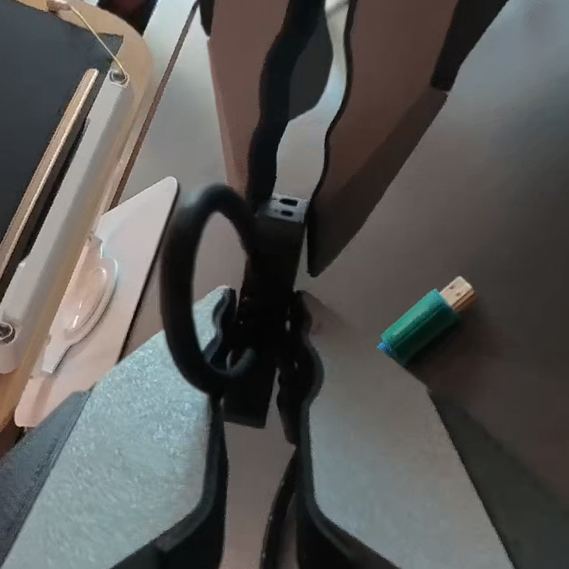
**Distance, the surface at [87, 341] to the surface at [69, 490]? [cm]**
roughly 35.7cm

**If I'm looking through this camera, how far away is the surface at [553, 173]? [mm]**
roughly 195mm

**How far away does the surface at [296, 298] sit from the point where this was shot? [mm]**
roughly 126mm

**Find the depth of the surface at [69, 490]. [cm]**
roughly 7.1cm

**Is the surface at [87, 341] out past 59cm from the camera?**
no

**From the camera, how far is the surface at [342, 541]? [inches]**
roughly 2.6in

